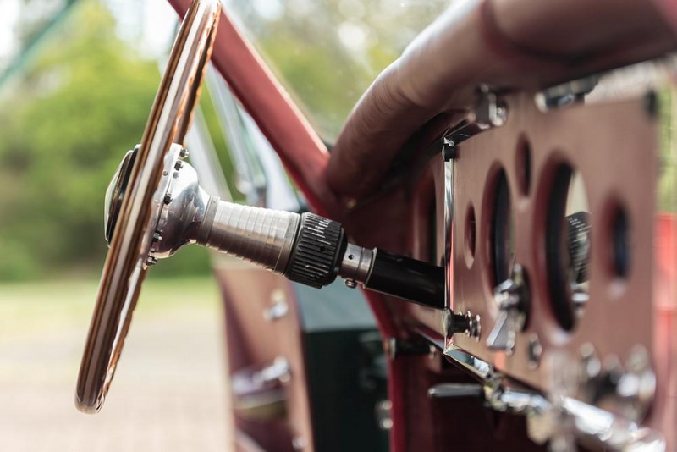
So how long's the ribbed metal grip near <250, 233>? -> around 0.09m
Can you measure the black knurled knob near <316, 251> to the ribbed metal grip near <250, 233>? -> around 0.07m
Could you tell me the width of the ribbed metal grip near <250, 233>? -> around 0.05m
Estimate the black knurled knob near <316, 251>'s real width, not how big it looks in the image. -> around 0.07m
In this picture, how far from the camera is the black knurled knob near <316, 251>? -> around 1.24m
